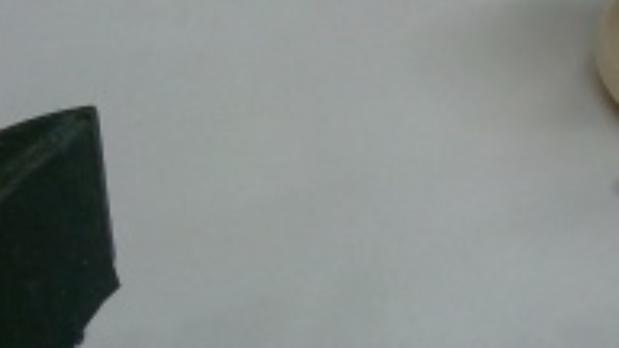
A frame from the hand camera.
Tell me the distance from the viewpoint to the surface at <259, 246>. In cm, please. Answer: 21.0
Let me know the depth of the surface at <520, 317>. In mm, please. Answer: 191
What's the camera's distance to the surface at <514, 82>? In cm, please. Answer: 26.5
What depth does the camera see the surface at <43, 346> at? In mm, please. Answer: 77
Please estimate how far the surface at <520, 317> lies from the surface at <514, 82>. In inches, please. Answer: 4.2
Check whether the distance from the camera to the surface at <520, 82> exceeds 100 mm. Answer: Yep.
